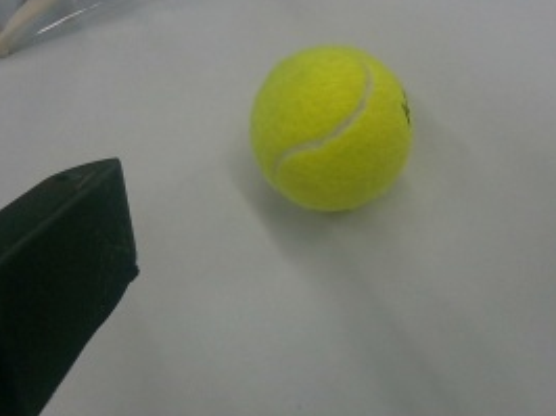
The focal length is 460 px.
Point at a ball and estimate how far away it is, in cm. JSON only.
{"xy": [331, 126], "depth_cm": 15.9}
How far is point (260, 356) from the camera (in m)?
0.175
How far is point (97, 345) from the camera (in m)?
0.180
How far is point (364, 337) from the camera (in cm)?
17.7
